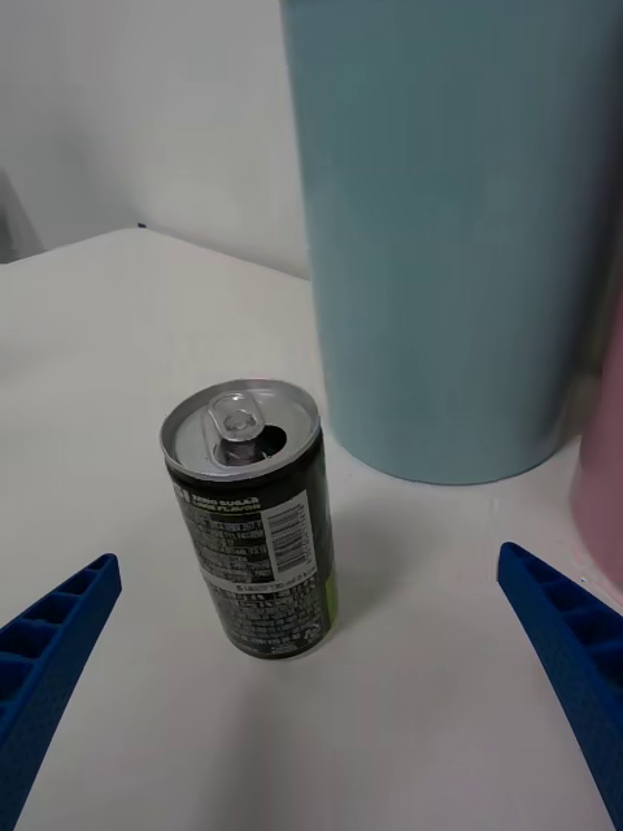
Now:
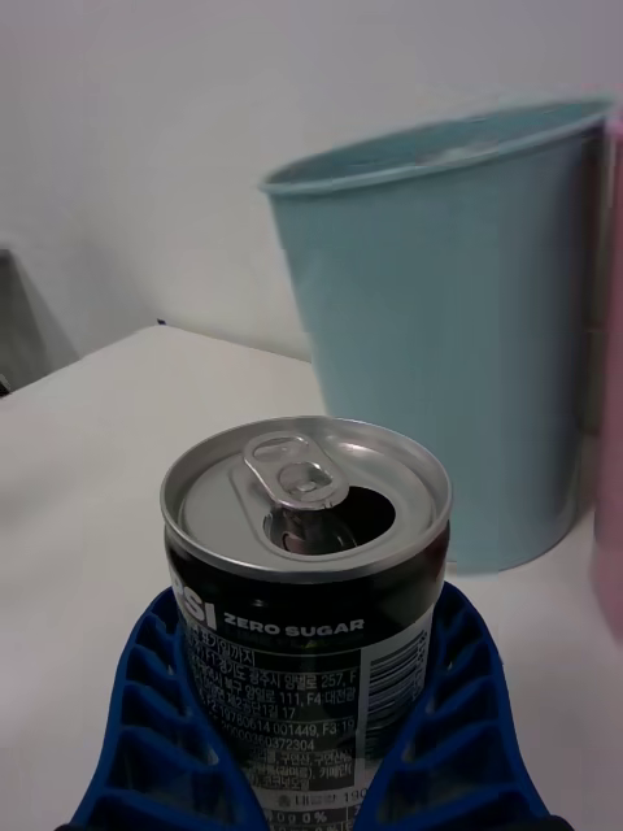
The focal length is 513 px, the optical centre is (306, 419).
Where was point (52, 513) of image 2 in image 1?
out of view
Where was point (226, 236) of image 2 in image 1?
[223, 128]
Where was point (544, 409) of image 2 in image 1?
[556, 297]
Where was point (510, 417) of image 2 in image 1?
[519, 299]
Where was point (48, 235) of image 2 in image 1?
[28, 120]
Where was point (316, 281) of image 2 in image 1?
[324, 105]
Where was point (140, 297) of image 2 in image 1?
[123, 198]
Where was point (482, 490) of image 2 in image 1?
[473, 385]
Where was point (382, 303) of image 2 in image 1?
[399, 131]
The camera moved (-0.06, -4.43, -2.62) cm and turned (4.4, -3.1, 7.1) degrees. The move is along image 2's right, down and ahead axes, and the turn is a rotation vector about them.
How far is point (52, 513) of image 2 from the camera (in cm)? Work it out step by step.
Match in image 1: out of view, so can't triangulate
Depth by eye ≈ 44.5 cm
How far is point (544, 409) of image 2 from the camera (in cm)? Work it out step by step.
Match in image 1: (556, 297)
Lens distortion: small
Without the rotation = (556, 297) rotated by (-4.4, 3.1, -7.1) degrees = (571, 303)
Disparity in y = 303 - 409 = -106 px
Pixels from centre = 303 - 419 = -116 px
Depth = (focal length * move down - pixels from centre * move ahead) / disparity = (513 * (-4.43) - (-116) * (-2.62)) / (-106) = (-2272.59 - 303.92) / (-106) = -2576.51 / (-106) = 24.3 cm
